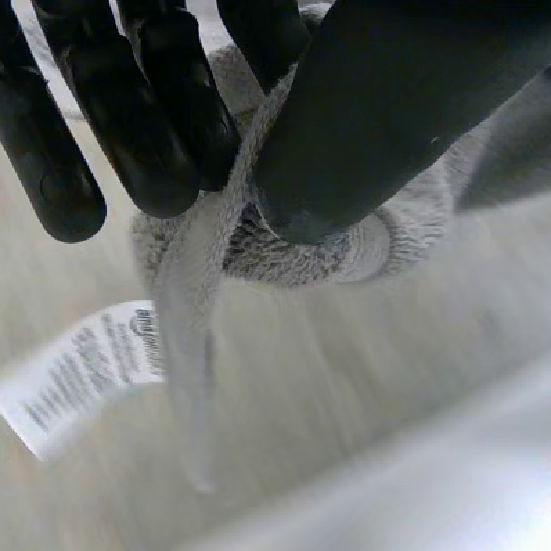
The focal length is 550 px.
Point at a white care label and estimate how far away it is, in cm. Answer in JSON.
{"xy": [80, 374], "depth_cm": 52.6}
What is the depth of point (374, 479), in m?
0.521
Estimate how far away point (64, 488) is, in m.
0.514
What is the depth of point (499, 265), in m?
0.642
